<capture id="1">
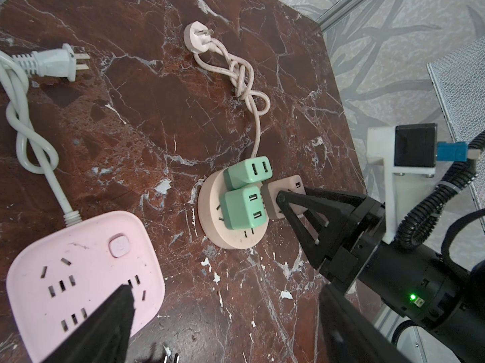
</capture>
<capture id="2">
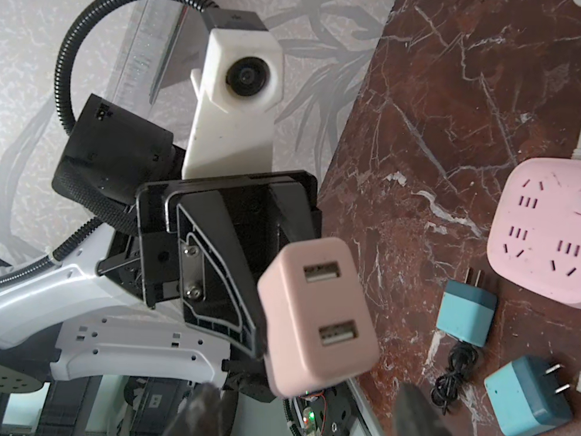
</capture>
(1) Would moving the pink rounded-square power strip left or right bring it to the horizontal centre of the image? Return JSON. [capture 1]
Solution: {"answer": "right"}
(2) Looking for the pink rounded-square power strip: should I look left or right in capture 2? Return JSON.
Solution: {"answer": "right"}
